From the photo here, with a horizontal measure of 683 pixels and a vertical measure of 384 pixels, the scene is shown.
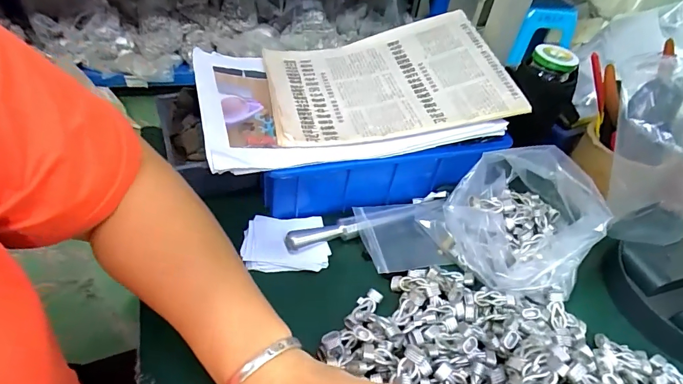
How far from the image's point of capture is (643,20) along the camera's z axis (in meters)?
0.534

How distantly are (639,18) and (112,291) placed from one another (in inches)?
52.01

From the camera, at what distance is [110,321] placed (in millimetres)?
1151

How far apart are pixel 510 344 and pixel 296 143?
26.4cm

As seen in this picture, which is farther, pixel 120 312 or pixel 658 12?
pixel 120 312

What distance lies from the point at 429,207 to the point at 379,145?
0.368ft

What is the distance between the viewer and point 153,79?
1.945 metres

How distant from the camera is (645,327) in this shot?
1.480ft

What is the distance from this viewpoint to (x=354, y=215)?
17.27 inches

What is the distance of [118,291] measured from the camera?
116.6cm

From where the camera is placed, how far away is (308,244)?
0.414 m

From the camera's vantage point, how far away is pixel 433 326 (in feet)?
1.143

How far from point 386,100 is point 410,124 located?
0.054m

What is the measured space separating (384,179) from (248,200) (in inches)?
6.17

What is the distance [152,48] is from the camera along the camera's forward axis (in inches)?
83.77

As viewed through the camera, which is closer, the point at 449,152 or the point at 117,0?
the point at 449,152

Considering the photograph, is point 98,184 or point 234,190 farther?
point 234,190

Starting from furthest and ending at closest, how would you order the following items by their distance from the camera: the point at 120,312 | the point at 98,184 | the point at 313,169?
1. the point at 120,312
2. the point at 313,169
3. the point at 98,184

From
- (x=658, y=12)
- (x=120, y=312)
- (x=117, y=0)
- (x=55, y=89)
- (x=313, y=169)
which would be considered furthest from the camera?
(x=117, y=0)

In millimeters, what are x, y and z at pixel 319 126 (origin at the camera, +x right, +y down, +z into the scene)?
(-24, -70, 437)

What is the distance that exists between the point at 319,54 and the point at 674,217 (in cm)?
45.4

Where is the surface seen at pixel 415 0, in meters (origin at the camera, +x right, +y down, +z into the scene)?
(0.342, -0.880, 1.877)

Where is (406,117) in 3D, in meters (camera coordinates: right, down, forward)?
(0.070, -0.081, 0.444)
